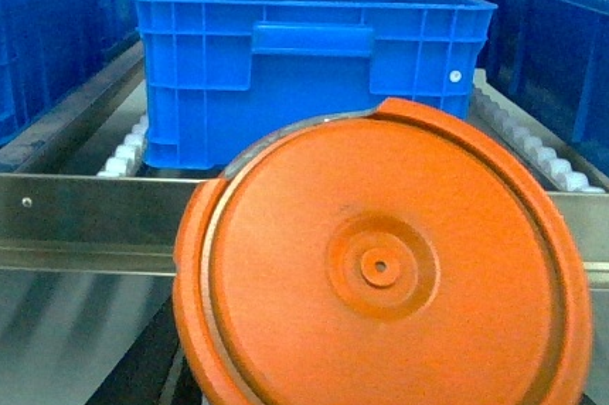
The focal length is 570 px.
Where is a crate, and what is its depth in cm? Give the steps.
Pixel: (255, 50)
Edges: (146, 71), (482, 45)
Apparent span = sqrt((482 - 146)**2 + (71 - 45)**2) = 337 px
Real span ~ 30.1 cm
Distance from the camera = focal length * real span / apparent span = 570 * 30.1 / 337 = 50.9 cm
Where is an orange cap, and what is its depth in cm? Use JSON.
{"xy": [384, 305], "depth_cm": 6.5}
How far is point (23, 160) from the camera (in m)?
0.530
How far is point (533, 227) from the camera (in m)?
0.067
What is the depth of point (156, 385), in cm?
6.7
